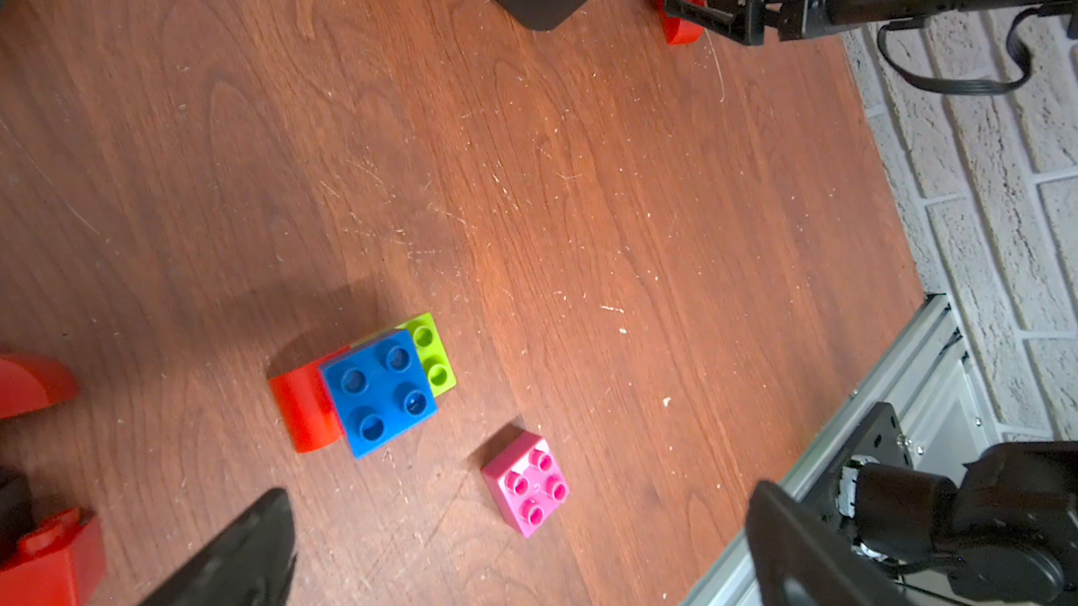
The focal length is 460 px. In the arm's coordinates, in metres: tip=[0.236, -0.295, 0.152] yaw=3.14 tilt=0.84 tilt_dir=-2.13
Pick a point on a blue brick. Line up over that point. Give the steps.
Blue brick: pixel (379, 393)
Spot straight below the gripper: (408, 435)
Offset right in the picture ≈ -0.011 m
Offset up in the picture ≈ 0.014 m
Picture right, in the arm's axes = (cos(yaw), sin(yaw)) = (cos(3.14), sin(3.14)) = (-1.000, 0.002)
Picture up, in the arm's axes = (-sin(yaw), cos(yaw)) = (-0.002, -1.000)
Move = offset right × picture right + offset up × picture up = -0.011 × (-1.000, 0.002) + 0.014 × (-0.002, -1.000) = (0.011, -0.014) m
New position = tip + move = (0.236, -0.295) + (0.011, -0.014) = (0.247, -0.309) m
Length of the move = √(0.011² + (-0.014)²) = 0.018 m
Lined up before the move (within 0.02 m)? 0.018 < 0.02, so yes
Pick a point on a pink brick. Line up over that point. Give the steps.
Pink brick: pixel (527, 482)
Spot straight below the gripper: (408, 435)
Offset right in the picture ≈ 0.071 m
Offset up in the picture ≈ -0.032 m
Picture right, in the arm's axes = (cos(yaw), sin(yaw)) = (cos(3.14), sin(3.14)) = (-1.000, 0.002)
Picture up, in the arm's axes = (-sin(yaw), cos(yaw)) = (-0.002, -1.000)
Move = offset right × picture right + offset up × picture up = 0.071 × (-1.000, 0.002) + (-0.032) × (-0.002, -1.000) = (-0.071, 0.032) m
New position = tip + move = (0.236, -0.295) + (-0.071, 0.032) = (0.165, -0.263) m
Length of the move = √((-0.071)² + 0.032²) = 0.078 m
Lined up before the move (within 0.02 m)? 0.078 ≥ 0.02, so no
